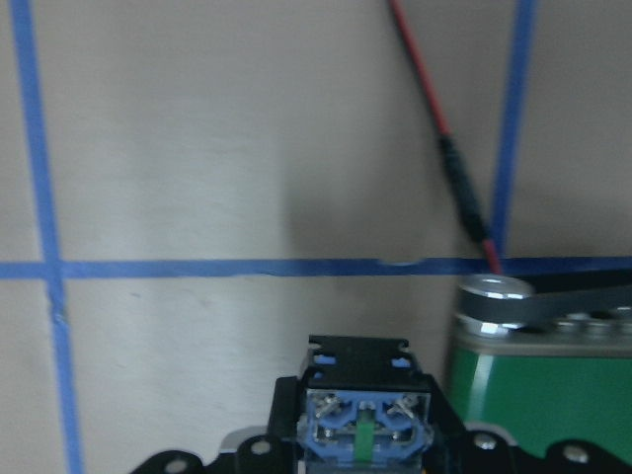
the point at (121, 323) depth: 10.1 inches
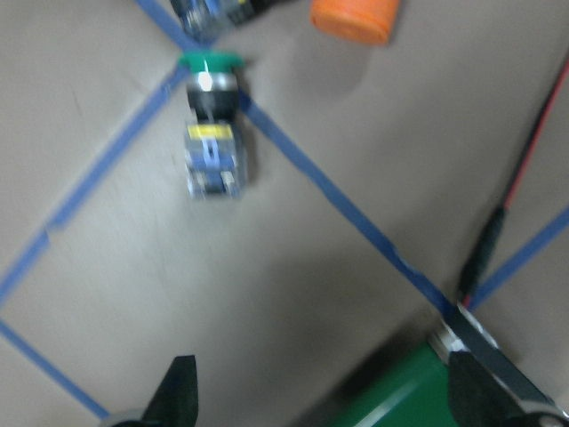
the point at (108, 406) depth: 12.3 inches
